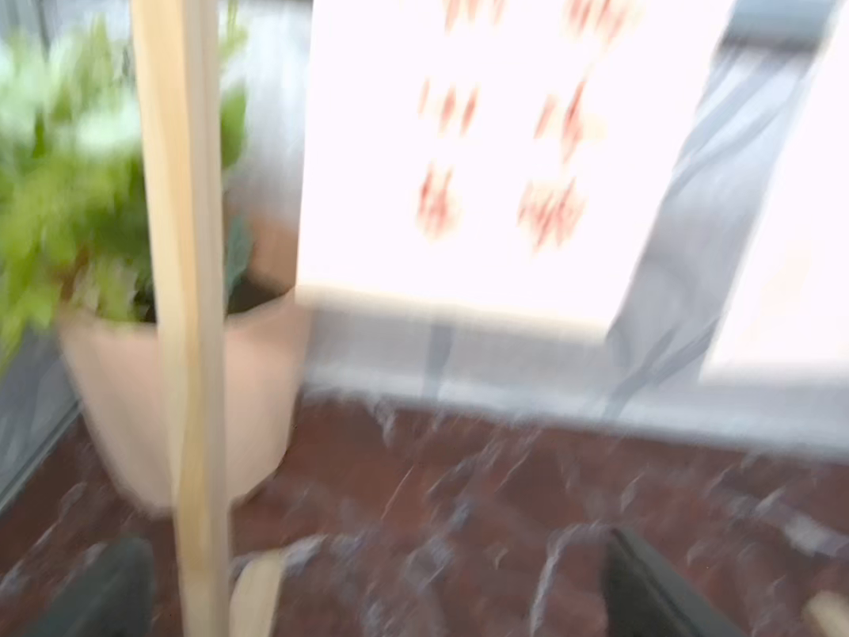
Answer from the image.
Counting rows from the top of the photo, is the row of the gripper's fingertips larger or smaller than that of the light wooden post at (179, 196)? larger
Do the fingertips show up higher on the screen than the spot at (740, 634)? yes
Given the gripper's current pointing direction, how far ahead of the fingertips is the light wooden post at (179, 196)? 6.6 centimetres
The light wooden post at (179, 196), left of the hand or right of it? left
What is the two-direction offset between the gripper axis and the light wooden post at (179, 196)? left: 5.1 centimetres, up: 3.9 centimetres
